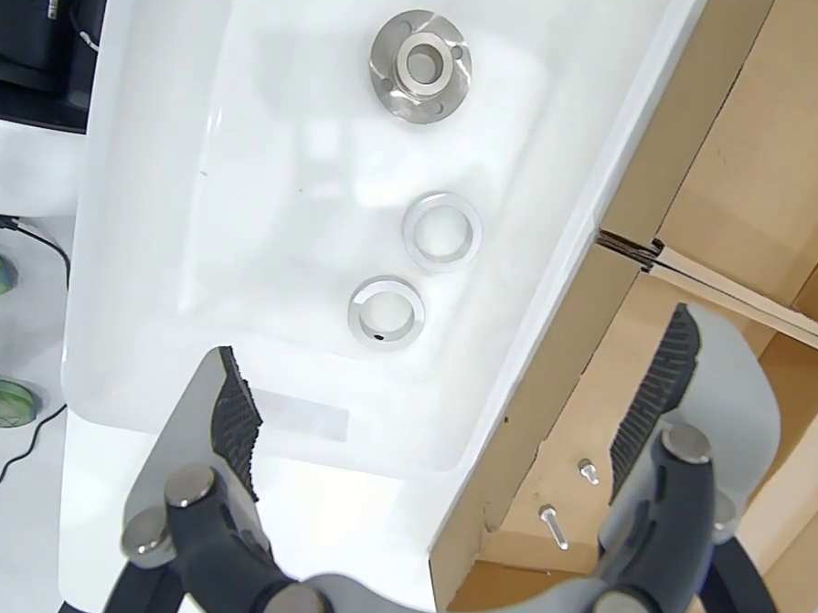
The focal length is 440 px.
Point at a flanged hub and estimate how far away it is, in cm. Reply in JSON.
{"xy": [421, 68], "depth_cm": 22.7}
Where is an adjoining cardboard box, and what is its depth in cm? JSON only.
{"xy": [580, 372], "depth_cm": 27.0}
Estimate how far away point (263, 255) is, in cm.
26.7
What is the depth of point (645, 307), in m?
0.333
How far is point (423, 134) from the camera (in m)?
0.257
